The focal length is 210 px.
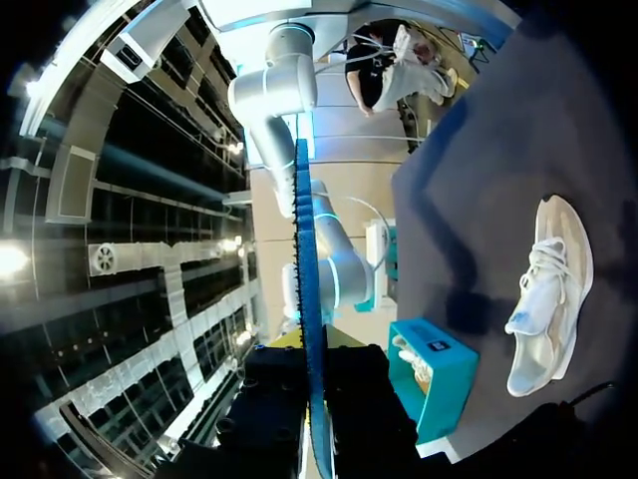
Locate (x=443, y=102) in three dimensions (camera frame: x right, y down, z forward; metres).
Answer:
(1.145, -1.294, 1.336)

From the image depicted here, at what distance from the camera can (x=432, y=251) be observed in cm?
64.7

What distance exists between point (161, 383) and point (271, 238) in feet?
16.970

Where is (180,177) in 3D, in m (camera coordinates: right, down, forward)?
(-3.615, -1.786, 4.544)

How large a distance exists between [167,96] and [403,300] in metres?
6.221

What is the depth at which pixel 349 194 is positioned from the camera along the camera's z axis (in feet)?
7.143

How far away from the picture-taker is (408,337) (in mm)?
543

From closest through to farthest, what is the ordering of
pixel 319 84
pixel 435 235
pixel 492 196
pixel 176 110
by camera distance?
pixel 492 196
pixel 435 235
pixel 319 84
pixel 176 110

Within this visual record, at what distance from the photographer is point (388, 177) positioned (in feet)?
6.980

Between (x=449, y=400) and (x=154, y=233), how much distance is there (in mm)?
5786

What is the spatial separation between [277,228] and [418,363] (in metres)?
1.971

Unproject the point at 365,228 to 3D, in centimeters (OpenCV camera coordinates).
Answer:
(48.0, -16.5, 206.9)

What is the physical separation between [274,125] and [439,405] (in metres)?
0.771

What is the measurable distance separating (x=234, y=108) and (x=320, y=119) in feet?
7.096

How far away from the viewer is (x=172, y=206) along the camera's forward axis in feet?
15.326

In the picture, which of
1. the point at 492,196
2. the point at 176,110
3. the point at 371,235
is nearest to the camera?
the point at 492,196

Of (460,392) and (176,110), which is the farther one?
(176,110)

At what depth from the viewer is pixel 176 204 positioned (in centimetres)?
481.1

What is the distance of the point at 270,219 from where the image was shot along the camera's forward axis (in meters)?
2.232

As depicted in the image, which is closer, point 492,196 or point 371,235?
point 492,196

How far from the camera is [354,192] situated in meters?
2.171

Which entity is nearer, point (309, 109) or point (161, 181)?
point (309, 109)

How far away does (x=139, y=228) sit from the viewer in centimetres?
361.0
